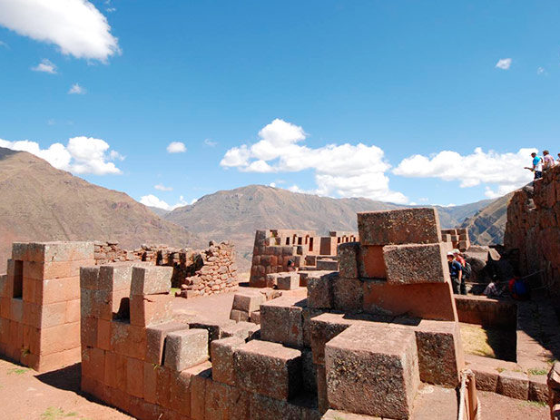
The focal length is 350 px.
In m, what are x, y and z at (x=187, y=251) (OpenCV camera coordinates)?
(-4.36, 2.00, 16.94)

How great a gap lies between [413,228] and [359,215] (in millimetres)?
696

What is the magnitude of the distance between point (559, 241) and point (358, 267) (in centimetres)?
748

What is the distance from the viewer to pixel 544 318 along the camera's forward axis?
6.45 m

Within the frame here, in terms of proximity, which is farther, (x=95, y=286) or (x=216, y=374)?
(x=95, y=286)

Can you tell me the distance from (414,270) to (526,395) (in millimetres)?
2270

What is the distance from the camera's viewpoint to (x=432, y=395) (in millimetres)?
3191

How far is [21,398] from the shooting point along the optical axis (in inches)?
262

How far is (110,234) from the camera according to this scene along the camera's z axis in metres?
76.9

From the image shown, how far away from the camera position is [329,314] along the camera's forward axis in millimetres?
4403

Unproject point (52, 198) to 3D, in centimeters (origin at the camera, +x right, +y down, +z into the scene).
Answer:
(-4782, -246, 7737)

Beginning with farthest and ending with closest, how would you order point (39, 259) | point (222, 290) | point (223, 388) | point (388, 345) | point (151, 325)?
point (222, 290) > point (39, 259) > point (151, 325) > point (223, 388) > point (388, 345)

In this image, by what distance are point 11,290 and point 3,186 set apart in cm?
7964

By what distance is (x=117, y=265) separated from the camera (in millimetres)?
6575

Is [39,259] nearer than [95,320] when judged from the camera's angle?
No

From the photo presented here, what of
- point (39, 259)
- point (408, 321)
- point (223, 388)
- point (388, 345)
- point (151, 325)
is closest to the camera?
point (388, 345)

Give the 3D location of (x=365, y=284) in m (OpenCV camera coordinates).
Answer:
(1.10, 0.95, 4.33)

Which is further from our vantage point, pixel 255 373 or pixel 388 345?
pixel 255 373

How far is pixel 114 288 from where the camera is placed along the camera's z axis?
6.35 meters

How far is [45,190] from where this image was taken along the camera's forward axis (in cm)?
7967

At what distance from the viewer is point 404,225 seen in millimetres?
4030

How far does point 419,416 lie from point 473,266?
1043 cm

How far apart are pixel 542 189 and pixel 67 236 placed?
71.8 m
